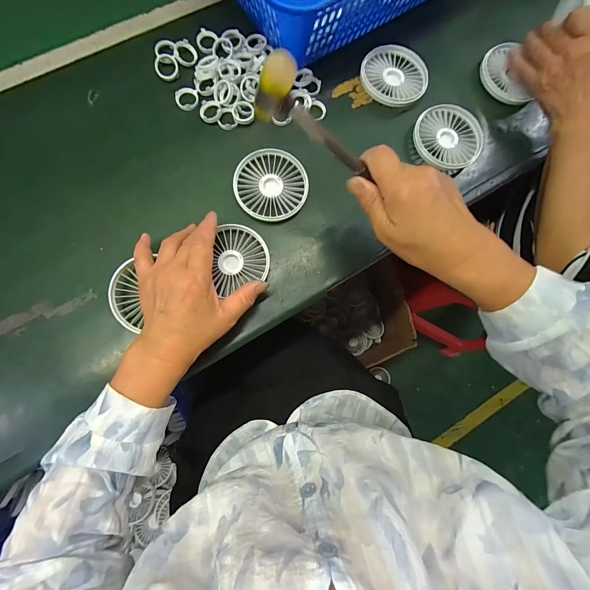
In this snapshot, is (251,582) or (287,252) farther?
(287,252)

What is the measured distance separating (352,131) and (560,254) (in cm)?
29.3

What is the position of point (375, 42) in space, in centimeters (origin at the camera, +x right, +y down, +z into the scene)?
(10.4, -32.5, 39.2)

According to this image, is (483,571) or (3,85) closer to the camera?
(483,571)

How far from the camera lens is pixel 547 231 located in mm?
376

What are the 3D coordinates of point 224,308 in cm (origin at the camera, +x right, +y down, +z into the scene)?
(-7.1, 1.3, 30.5)

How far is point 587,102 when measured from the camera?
32.9 centimetres

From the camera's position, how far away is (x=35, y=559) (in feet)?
0.765

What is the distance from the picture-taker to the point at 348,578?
6.88 inches

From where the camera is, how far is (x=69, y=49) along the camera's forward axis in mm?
368

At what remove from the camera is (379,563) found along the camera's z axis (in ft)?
0.612

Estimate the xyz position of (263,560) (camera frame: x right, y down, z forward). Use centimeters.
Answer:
(-2.0, 16.4, 18.8)

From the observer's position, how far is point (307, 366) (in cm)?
47.5

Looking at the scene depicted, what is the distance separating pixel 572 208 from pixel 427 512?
0.372 metres

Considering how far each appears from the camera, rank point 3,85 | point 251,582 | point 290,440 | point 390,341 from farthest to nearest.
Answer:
point 390,341, point 3,85, point 290,440, point 251,582

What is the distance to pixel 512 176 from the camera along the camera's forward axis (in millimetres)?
398

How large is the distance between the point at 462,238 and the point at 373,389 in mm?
299

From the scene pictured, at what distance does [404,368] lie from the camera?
1045 mm

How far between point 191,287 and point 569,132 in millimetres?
449

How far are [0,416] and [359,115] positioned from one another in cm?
53.4

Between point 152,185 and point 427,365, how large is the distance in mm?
996

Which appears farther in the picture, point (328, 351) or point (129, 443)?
point (328, 351)

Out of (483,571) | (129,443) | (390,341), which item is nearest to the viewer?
(483,571)
